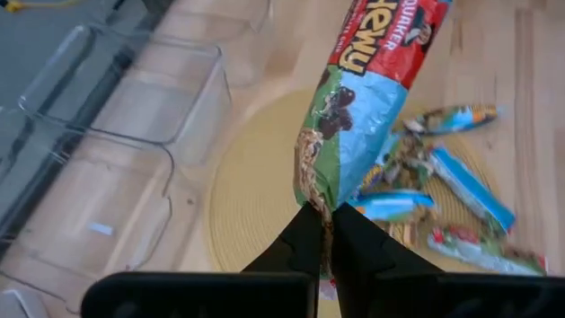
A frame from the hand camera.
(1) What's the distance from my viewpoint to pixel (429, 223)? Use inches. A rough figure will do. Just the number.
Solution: 13
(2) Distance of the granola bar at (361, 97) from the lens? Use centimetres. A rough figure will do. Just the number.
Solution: 10
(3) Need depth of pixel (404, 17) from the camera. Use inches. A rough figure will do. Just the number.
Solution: 4
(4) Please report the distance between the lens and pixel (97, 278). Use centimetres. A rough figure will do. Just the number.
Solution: 36
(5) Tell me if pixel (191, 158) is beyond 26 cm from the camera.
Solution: yes
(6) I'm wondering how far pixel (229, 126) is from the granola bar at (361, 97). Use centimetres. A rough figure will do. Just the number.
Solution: 36
